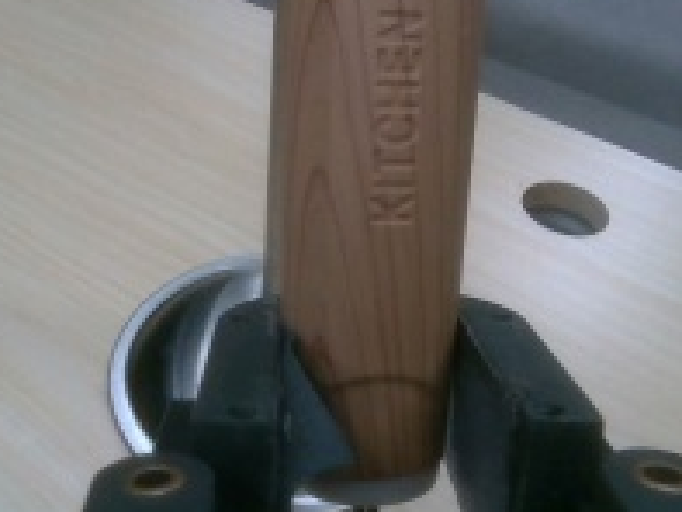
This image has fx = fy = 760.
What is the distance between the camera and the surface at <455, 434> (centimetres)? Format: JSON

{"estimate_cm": 10.0}

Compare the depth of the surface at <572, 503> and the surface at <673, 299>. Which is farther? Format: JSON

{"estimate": "surface at <673, 299>"}

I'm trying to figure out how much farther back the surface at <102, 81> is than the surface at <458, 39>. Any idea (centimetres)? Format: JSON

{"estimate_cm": 40.6}

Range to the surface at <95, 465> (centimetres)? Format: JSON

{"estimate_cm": 28.9}

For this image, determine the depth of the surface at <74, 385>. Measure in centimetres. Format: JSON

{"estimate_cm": 31.7}

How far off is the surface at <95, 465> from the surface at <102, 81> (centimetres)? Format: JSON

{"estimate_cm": 29.4}

